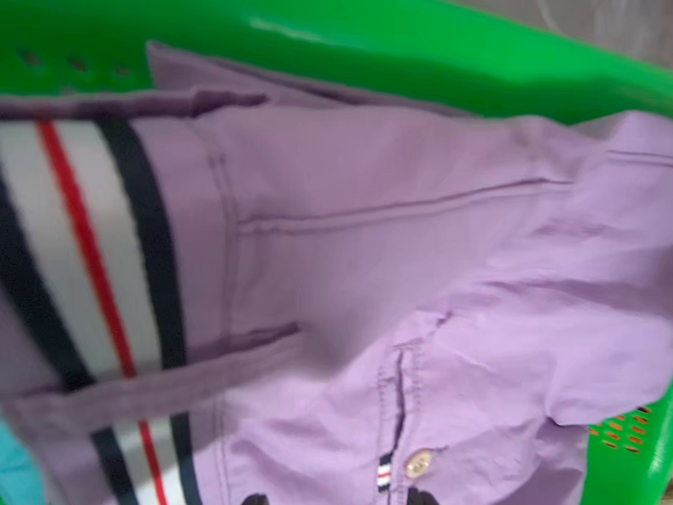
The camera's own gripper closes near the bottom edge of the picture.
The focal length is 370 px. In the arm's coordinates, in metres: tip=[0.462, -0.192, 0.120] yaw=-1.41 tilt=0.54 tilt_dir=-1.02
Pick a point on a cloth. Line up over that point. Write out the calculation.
Cloth: at (392, 362)
Where the gripper would land: (293, 430)
Offset right in the image ≈ 0.037 m
Offset up in the image ≈ 0.016 m
Image right, in the arm's axes = (cos(yaw), sin(yaw)) = (cos(-1.41), sin(-1.41)) = (0.160, -0.987)
Image up, in the arm's axes = (-sin(yaw), cos(yaw)) = (0.987, 0.160)
Move = offset right · image right + offset up · image up = 0.037 · (0.160, -0.987) + 0.016 · (0.987, 0.160) = (0.022, -0.034) m
New position = tip + move = (0.462, -0.192) + (0.022, -0.034) = (0.484, -0.226) m
Distance to move = √(0.022² + (-0.034)²) = 0.040 m
Lined up already (within 0.02 m)? 0.040 ≥ 0.02, so no
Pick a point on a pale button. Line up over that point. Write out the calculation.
Pale button: at (417, 466)
Where the gripper would land: (293, 430)
Offset right in the image ≈ 0.059 m
Offset up in the image ≈ -0.039 m
Image right, in the arm's axes = (cos(yaw), sin(yaw)) = (cos(-1.41), sin(-1.41)) = (0.160, -0.987)
Image up, in the arm's axes = (-sin(yaw), cos(yaw)) = (0.987, 0.160)
Move = offset right · image right + offset up · image up = 0.059 · (0.160, -0.987) + (-0.039) · (0.987, 0.160) = (-0.029, -0.064) m
New position = tip + move = (0.462, -0.192) + (-0.029, -0.064) = (0.433, -0.256) m
Distance to move = √((-0.029)² + (-0.064)²) = 0.070 m
Lined up already (within 0.02 m)? 0.070 ≥ 0.02, so no
